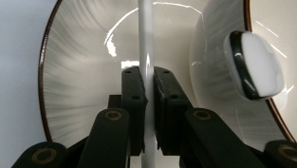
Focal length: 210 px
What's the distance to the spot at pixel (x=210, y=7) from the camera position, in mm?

About 101 millimeters.

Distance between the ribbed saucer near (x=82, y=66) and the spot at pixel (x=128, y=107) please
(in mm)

Looks like 46 millimeters.

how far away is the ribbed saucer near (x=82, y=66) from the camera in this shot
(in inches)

Approximately 4.3 inches.

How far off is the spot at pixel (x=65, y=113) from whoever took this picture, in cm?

Estimated at 9.3 centimeters.

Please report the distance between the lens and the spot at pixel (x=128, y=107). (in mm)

The depth is 77 millimeters.

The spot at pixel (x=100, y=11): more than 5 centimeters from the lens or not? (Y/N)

Y.

